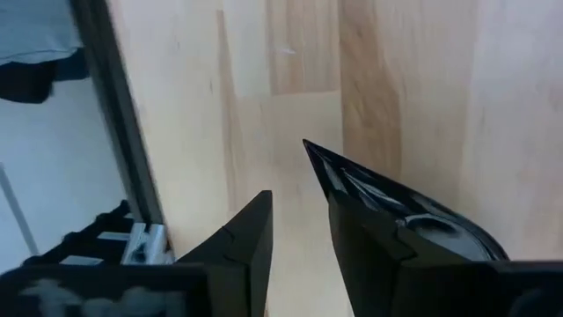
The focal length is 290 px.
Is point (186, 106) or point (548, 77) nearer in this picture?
point (548, 77)

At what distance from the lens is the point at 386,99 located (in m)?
0.10

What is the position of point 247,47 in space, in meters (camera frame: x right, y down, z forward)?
(-0.013, -0.042, 0.111)

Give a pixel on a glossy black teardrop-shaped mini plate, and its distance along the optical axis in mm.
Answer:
[413, 207], 101 mm

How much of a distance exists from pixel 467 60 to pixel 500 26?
12mm

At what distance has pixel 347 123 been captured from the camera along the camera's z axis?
0.11 m

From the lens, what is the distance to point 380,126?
0.11 metres

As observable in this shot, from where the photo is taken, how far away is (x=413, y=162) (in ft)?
0.36

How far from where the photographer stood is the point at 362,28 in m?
0.10

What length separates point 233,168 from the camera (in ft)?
0.43

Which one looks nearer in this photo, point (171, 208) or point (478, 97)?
point (478, 97)

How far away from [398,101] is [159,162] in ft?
0.37

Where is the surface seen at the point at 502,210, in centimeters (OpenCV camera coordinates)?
(8.3, 2.0, 10.6)

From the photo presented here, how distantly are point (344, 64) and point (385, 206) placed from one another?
53mm

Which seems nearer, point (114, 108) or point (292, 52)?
point (292, 52)

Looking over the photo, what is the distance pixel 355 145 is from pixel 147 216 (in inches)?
4.62

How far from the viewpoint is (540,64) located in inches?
3.48

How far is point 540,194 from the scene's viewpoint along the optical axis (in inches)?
3.96
